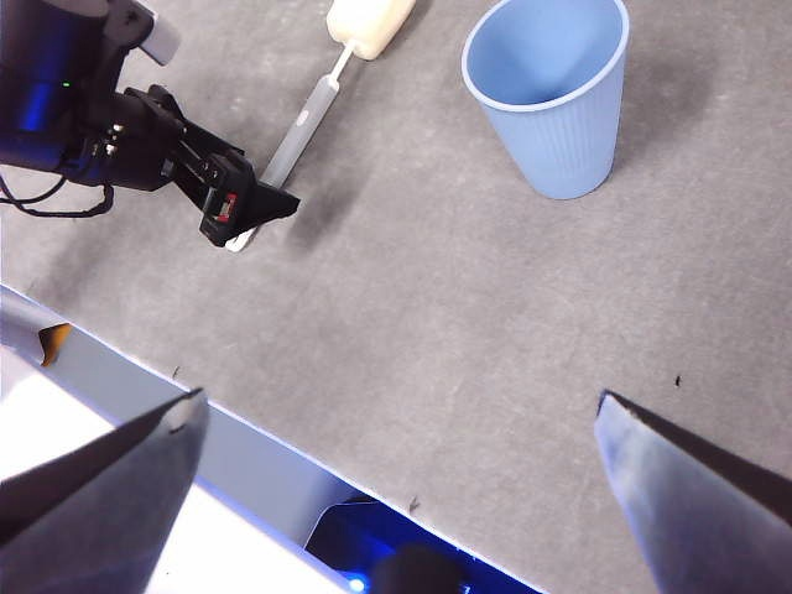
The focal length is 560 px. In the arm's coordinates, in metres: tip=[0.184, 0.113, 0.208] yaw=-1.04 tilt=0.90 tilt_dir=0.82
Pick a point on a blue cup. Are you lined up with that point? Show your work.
Blue cup: pixel (542, 61)
Where the gripper would land if it went straight down: (527, 505)
Offset right in the image ≈ 0.042 m
Offset up in the image ≈ 0.232 m
Image right, in the arm's axes = (cos(yaw), sin(yaw)) = (cos(-1.04), sin(-1.04)) = (0.506, -0.862)
Image up, in the arm's axes = (-sin(yaw), cos(yaw)) = (0.862, 0.506)
Move = offset right × image right + offset up × image up = 0.042 × (0.506, -0.862) + 0.232 × (0.862, 0.506) = (0.221, 0.081) m
Goal = tip + move = (0.184, 0.113) + (0.221, 0.081) = (0.405, 0.194) m
Distance to move = √(0.221² + 0.081²) = 0.235 m
Lined up (within 0.02 m)? 0.235 ≥ 0.02, so no
